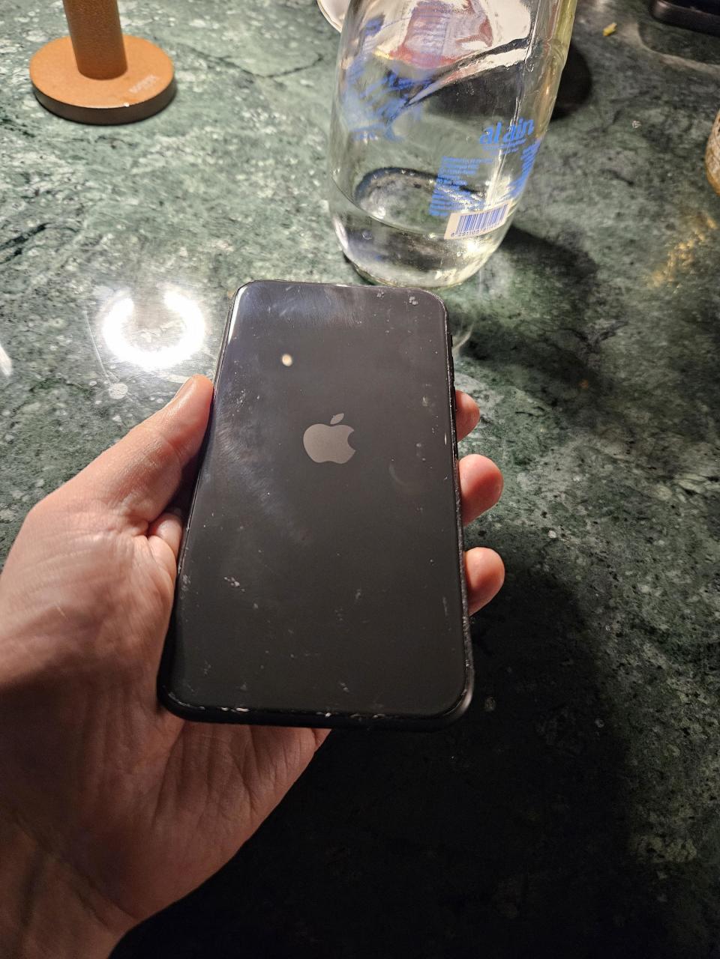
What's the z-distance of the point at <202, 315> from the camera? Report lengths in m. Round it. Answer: 0.40 m.
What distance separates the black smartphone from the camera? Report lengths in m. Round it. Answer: 0.31 m.
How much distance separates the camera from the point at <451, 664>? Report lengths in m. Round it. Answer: 0.29 m.
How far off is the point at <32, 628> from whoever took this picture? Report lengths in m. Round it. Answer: 0.30 m.
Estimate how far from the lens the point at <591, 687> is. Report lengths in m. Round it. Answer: 0.33 m.
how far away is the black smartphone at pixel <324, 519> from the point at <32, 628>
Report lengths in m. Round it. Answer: 0.09 m.
